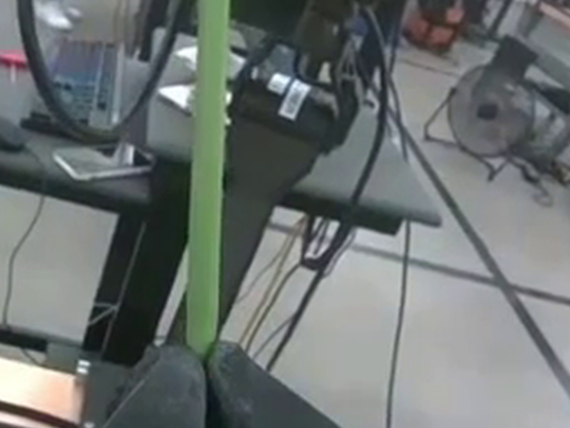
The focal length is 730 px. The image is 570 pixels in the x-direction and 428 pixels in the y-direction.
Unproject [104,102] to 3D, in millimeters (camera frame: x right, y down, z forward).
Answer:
(-301, -187, 1197)

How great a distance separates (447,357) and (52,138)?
1990 millimetres

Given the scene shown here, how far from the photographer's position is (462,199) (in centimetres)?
409.4

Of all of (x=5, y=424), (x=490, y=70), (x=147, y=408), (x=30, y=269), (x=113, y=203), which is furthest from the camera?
(x=490, y=70)

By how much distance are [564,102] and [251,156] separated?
187.82 inches

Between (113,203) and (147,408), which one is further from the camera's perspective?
(113,203)

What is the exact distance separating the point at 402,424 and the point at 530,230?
77.08 inches

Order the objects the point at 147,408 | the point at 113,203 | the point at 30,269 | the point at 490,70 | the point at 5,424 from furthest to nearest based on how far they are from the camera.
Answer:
the point at 490,70
the point at 30,269
the point at 113,203
the point at 5,424
the point at 147,408

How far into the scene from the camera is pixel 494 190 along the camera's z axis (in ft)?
14.255

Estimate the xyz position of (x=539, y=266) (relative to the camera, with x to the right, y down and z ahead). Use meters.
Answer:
(1.142, 0.251, 3.679)

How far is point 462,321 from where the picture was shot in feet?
9.839

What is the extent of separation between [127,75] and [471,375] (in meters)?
1.842

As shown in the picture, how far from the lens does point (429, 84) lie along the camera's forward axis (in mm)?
5583

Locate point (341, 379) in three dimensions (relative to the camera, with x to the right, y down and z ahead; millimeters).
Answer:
(169, 530, 2399)

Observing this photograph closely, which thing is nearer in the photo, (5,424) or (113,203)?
(5,424)

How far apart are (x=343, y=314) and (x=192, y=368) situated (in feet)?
8.750

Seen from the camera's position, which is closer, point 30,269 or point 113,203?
point 113,203

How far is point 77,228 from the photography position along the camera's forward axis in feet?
8.522

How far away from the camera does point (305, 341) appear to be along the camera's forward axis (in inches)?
98.71

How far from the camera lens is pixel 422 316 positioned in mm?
2908

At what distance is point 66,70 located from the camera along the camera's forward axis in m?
1.275

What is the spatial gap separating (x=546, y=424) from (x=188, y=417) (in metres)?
2.737

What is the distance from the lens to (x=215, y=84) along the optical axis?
116 millimetres
